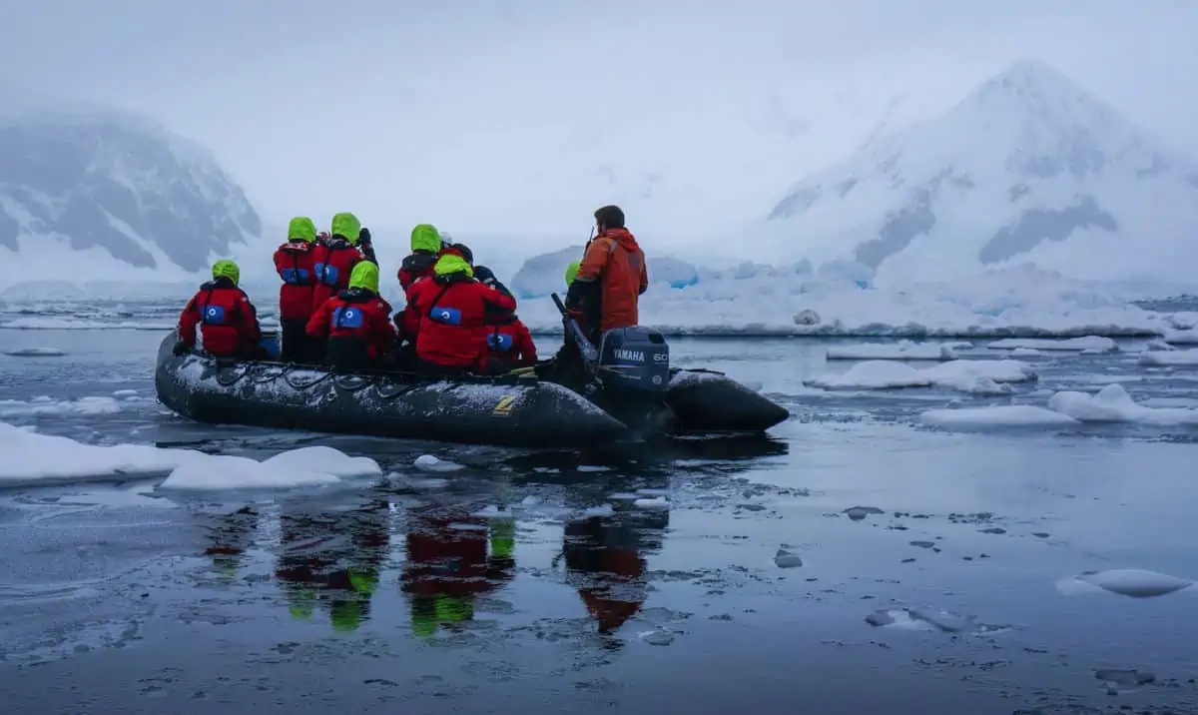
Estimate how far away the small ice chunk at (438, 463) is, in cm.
795.7
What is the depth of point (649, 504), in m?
6.477
